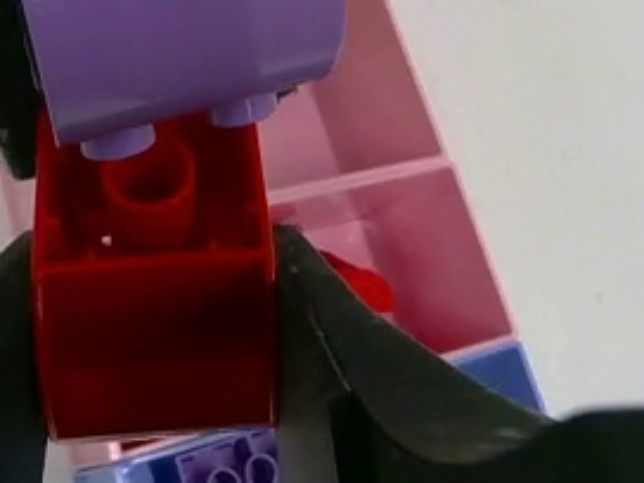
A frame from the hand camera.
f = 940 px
the point at (545, 316) depth value: 18.5 inches
the point at (297, 48) vs the point at (143, 306) closest: The point at (297, 48)
distance from camera to the point at (462, 254): 15.1 inches
the point at (609, 102) distance from viewpoint: 20.5 inches
the point at (240, 223) observed depth: 5.1 inches
the point at (143, 306) ↔ the point at (609, 102) distance: 17.4 inches
viewer distance to the point at (214, 356): 5.1 inches
line length the point at (297, 48) to the point at (462, 254): 11.4 inches
